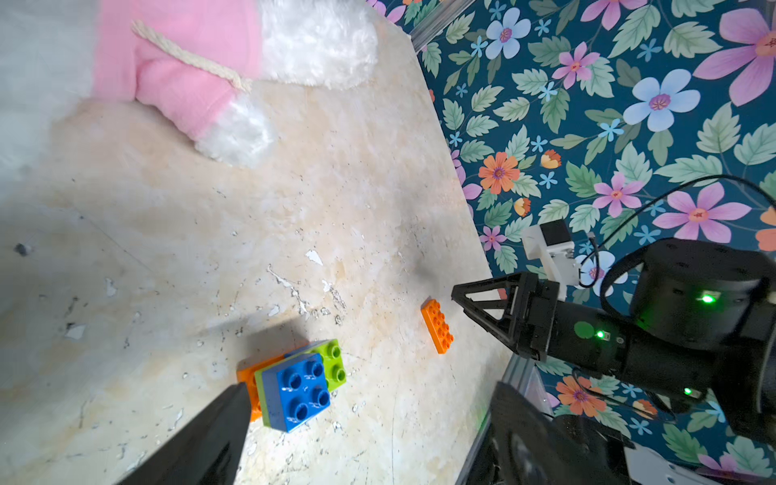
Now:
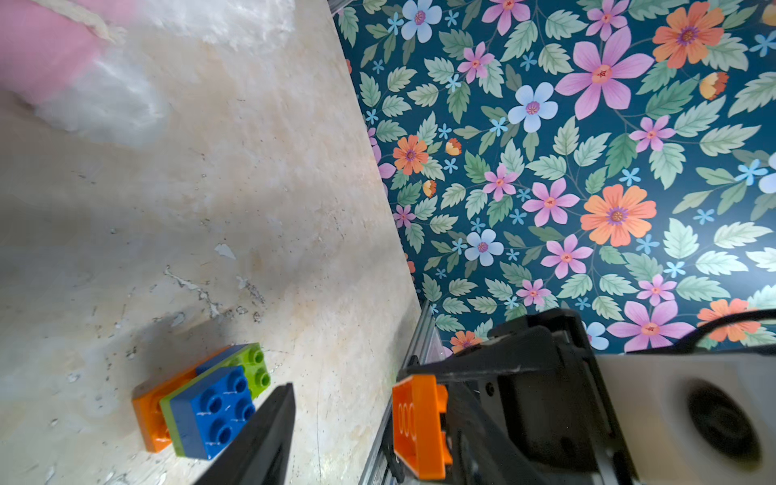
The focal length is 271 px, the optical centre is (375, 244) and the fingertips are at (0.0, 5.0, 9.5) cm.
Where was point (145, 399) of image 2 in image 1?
[245, 372]
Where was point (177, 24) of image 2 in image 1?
[286, 73]
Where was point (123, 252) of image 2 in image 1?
[239, 250]
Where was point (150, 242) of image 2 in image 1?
[259, 244]
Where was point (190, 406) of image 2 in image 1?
[276, 379]
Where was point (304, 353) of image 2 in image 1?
[381, 364]
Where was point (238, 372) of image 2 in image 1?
[315, 359]
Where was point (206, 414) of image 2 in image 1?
[287, 389]
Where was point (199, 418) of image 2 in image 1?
[282, 392]
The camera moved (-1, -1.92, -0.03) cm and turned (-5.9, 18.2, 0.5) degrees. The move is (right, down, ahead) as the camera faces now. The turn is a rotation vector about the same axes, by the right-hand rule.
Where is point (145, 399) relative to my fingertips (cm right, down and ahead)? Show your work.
In image 1: (245, 372)
Lens distortion: small
With the camera's turn undone = (245, 372) rotated by (5.9, -18.2, -0.5) degrees = (127, 367)
Parallax in y = 367 - 399 = -32 px
Pixels from centre = 367 - 244 = 123 px
Depth = (focal length * move down - pixels from centre * move ahead) / parallax = (271 * (-1.92) - 123 * (-0.03)) / (-32) = (-520.32 - (-3.69)) / (-32) = -516.63 / (-32) = 16.1 cm
Right of the camera: about -13.7 cm
Down from the camera: about 8.7 cm
From the fingertips = (right, down, depth) - fingertips = (-13.7, 8.7, 16.1) - (0.0, 5.0, 9.5) = (-13.7, 3.7, 6.6) cm
Would the fingertips close on that exact spot? no
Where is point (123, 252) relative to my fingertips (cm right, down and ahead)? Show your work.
In image 1: (239, 250)
Lens distortion: small
With the camera's turn undone = (239, 250) rotated by (5.9, -18.2, -0.5) degrees = (105, 222)
Parallax in y = 222 - 252 = -30 px
Pixels from centre = 222 - 244 = -22 px
Depth = (focal length * move down - pixels from centre * move ahead) / parallax = (271 * (-1.92) - (-22) * (-0.03)) / (-30) = (-520.32 - 0.66) / (-30) = -520.98 / (-30) = 17.4 cm
Right of the camera = (x - centre x) * depth / focal length = (123 - 375) * 17.4 / 271 = -16.2 cm
Down from the camera = (y - centre y) * depth / focal length = (252 - 244) * 17.4 / 271 = 0.5 cm
From the fingertips = (right, down, depth) - fingertips = (-16.2, 0.5, 17.4) - (0.0, 5.0, 9.5) = (-16.2, -4.5, 7.9) cm
Would the fingertips close on that exact spot? no
